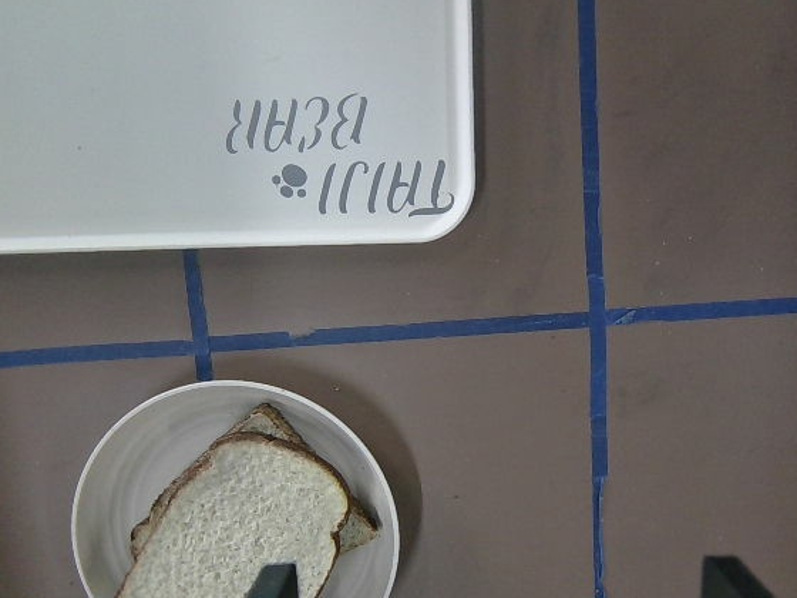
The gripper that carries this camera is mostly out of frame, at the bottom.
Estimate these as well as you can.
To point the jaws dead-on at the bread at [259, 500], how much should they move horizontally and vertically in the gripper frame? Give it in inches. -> 4.8 in to the left and 2.5 in down
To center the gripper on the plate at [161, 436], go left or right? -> Left
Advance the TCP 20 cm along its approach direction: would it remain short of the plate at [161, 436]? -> Yes
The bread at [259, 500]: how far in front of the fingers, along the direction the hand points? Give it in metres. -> About 0.220 m
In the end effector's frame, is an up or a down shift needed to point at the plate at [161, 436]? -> Down
